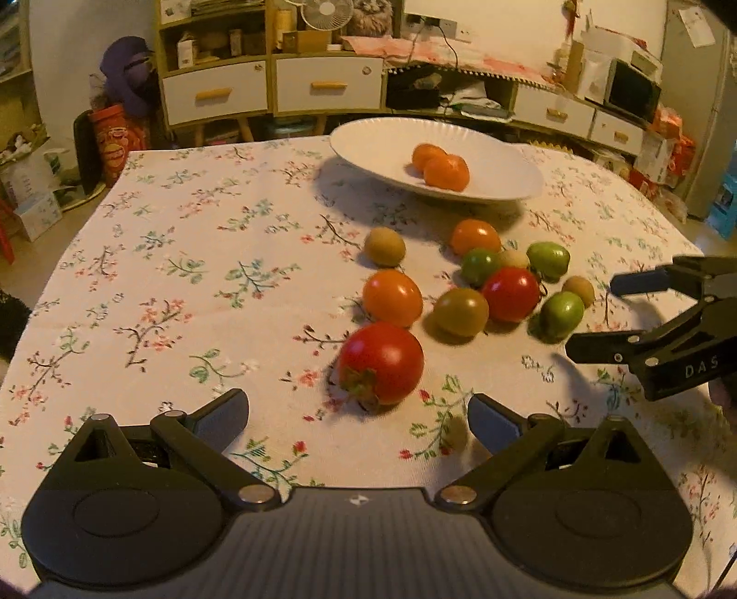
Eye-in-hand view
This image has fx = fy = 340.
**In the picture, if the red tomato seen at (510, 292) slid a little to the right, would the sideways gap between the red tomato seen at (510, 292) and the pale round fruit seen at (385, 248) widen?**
yes

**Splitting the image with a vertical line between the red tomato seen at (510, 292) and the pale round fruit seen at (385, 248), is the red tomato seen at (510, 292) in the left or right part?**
right

